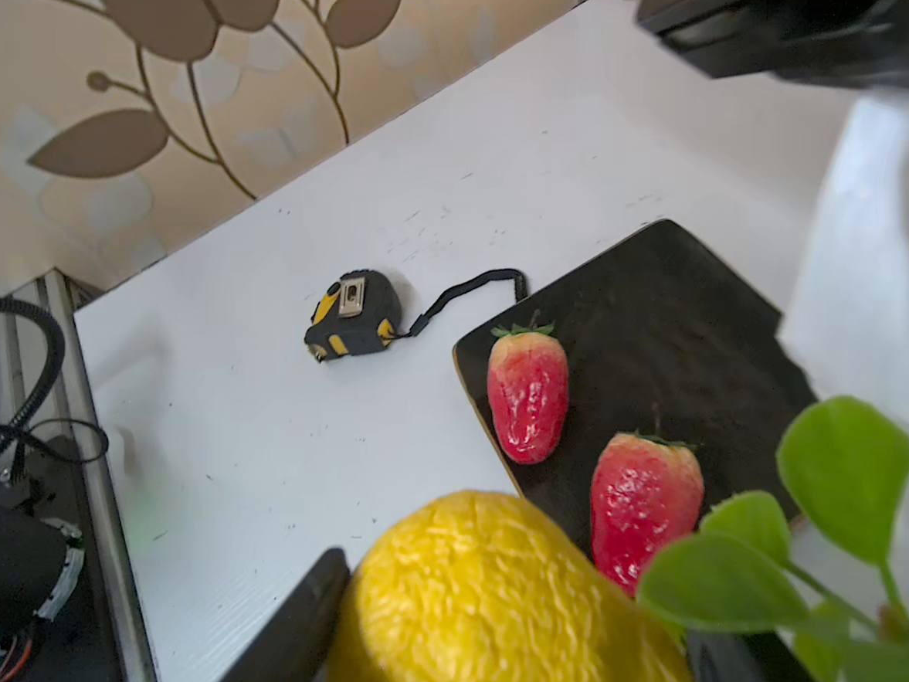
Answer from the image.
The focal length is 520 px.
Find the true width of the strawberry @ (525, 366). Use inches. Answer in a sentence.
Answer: From the image, the width of the strawberry @ (525, 366) is estimated at 1.9 inches.
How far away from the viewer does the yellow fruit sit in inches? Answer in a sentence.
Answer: The yellow fruit has a depth from the camera of 2.7 inches.
